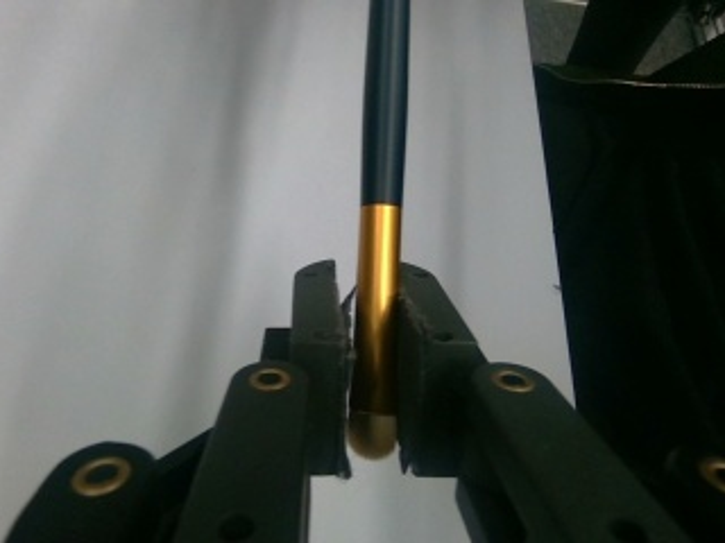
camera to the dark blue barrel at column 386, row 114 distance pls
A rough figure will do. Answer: around 10cm
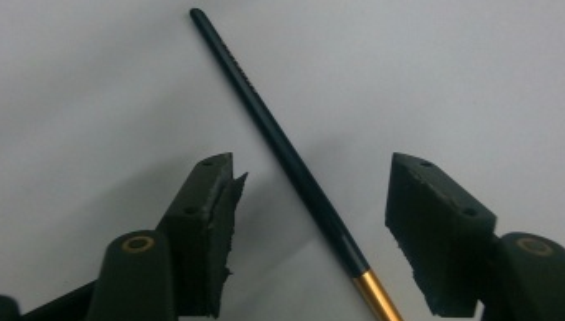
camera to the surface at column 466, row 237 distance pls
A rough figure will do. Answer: around 7cm
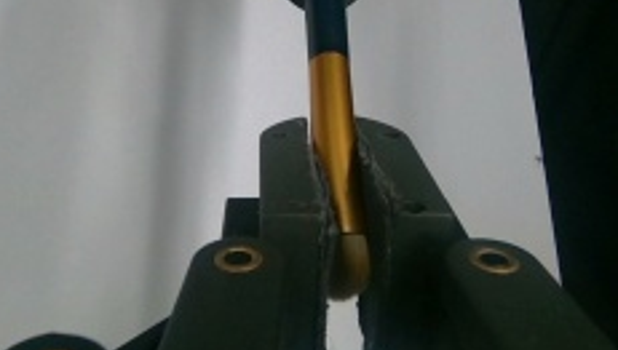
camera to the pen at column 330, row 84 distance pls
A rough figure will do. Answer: around 10cm
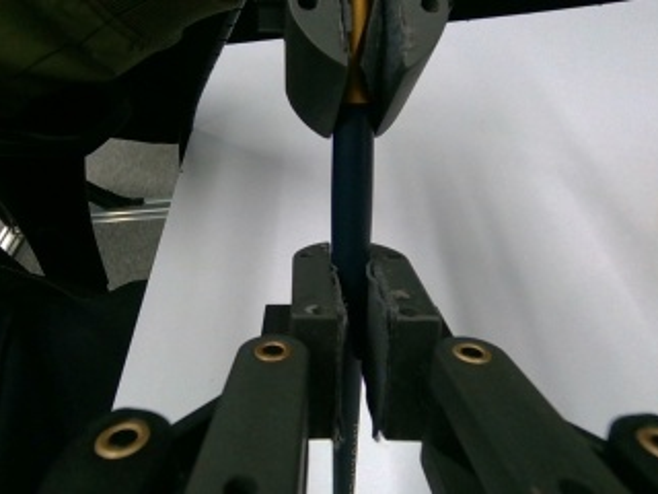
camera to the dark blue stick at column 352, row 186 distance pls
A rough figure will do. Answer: around 9cm
